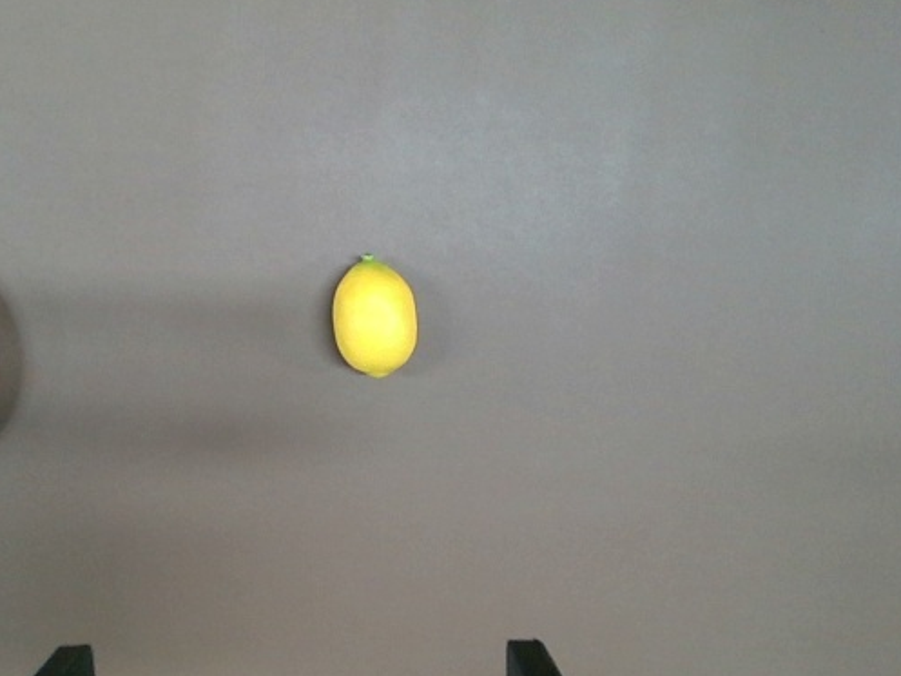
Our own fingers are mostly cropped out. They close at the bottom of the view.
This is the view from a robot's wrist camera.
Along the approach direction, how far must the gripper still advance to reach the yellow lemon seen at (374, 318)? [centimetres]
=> 35.8 centimetres
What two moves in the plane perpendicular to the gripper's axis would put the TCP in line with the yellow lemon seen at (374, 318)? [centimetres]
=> right: 3.3 centimetres, then up: 7.6 centimetres
